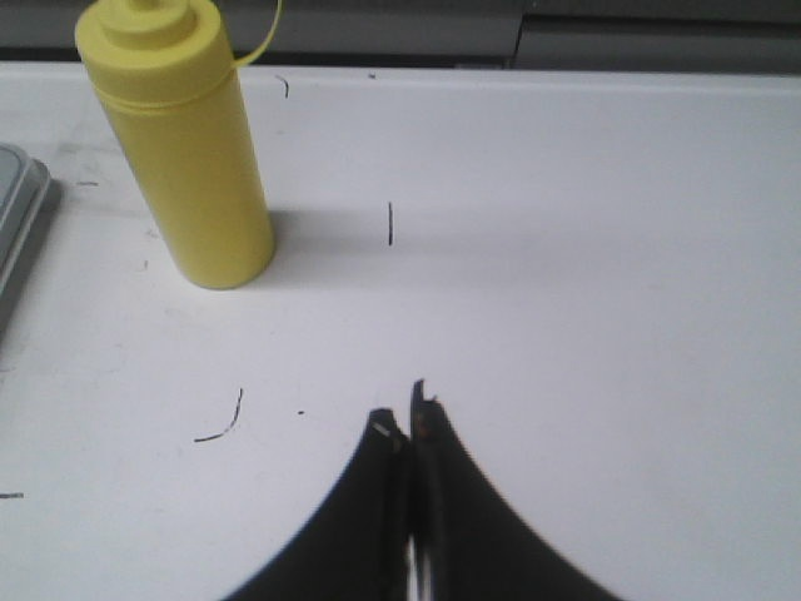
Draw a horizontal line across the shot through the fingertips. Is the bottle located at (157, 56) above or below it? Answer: Above.
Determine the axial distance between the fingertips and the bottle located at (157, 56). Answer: About 6.6 in.
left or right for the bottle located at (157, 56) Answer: Left.
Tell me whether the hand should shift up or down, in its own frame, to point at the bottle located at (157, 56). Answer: Up.
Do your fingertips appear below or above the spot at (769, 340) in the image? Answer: Below.
